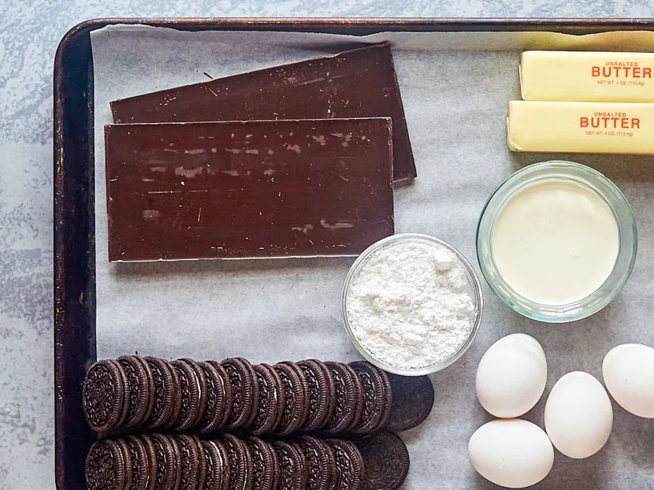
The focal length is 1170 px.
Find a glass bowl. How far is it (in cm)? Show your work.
Pixel: (581, 180)
Edges: (552, 320), (565, 161)
Size in the image = √((565 − 552)² + (320 − 161)²) = 160 px
Actual size ≈ 10.1 cm
Depth = focal length × actual size / size in the image = 1170 × 10.1 / 160 = 73.9 cm
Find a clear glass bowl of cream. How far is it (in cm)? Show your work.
Pixel: (555, 241)
Edges: (510, 307), (603, 175)
Size in the image = √((603 − 510)² + (307 − 175)²) = 161 px
Actual size ≈ 10.3 cm
Depth = focal length × actual size / size in the image = 1170 × 10.3 / 161 = 74.9 cm
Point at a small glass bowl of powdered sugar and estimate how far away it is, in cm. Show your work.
Pixel: (412, 304)
Edges: (384, 240), (439, 369)
Size in the image = √((439 − 384)² + (369 − 240)²) = 140 px
Actual size ≈ 8.8 cm
Depth = focal length × actual size / size in the image = 1170 × 8.8 / 140 = 73.5 cm
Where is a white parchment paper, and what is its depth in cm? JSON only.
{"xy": [446, 210], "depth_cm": 76.6}
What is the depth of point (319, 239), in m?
0.76
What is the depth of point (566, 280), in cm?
73.9
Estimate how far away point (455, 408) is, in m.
0.76
